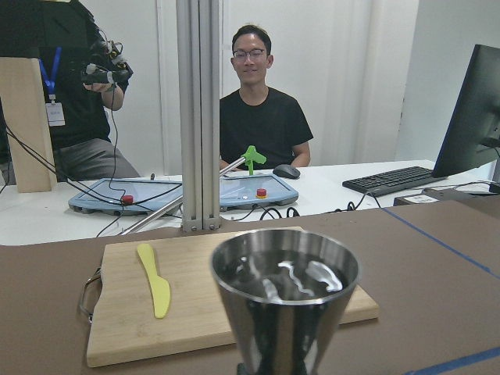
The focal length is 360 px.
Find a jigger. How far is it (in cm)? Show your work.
Location: (283, 314)
Edge pixels: (223, 301), (348, 301)
Apparent size = 348 - 223 = 125 px
Actual size ≈ 3.6 cm
Distance from the camera = focal length · actual size / apparent size = 360 · 3.6 / 125 = 10.4 cm
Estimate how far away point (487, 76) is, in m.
0.863
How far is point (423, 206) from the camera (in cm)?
81.2
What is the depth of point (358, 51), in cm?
248.0
